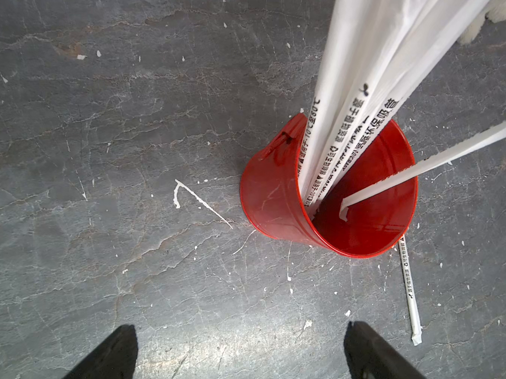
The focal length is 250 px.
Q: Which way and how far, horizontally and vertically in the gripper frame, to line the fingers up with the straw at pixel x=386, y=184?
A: 0.093 metres right, 0.022 metres up
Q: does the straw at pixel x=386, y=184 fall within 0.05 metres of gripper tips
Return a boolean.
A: false
